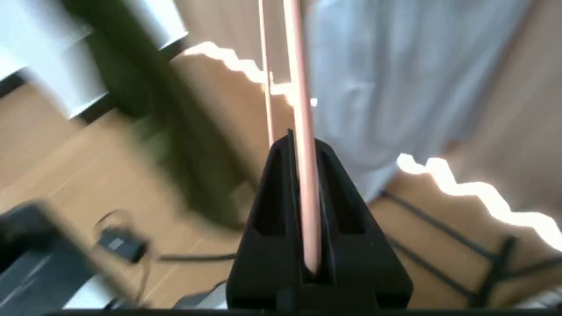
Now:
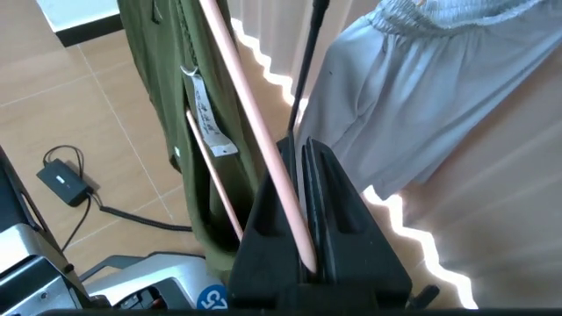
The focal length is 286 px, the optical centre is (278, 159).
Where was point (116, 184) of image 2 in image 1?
[166, 232]
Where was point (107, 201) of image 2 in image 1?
[164, 249]
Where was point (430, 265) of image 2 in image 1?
[499, 215]
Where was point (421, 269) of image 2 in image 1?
[489, 221]
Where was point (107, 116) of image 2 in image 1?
[141, 173]
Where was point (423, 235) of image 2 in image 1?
[482, 188]
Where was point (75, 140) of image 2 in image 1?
[120, 203]
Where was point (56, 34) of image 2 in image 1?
[78, 117]
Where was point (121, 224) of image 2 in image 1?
[182, 267]
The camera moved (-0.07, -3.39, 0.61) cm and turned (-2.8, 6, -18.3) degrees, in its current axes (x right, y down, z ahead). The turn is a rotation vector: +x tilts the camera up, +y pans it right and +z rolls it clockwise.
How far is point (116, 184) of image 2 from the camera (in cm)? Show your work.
Same point in image 1: (166, 232)
Lens distortion: small
With the camera's turn undone = (166, 232) rotated by (2.8, -6, 18.3) degrees = (115, 176)
Disparity in y = 176 - 184 = -8 px, too small to triangulate
Depth ~ 117.7 cm
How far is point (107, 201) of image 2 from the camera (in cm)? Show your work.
Same point in image 1: (164, 249)
Lens distortion: small
With the camera's turn undone = (164, 249) rotated by (2.8, -6, 18.3) degrees = (108, 192)
Disparity in y = 192 - 201 = -9 px, too small to triangulate
Depth ~ 114.3 cm
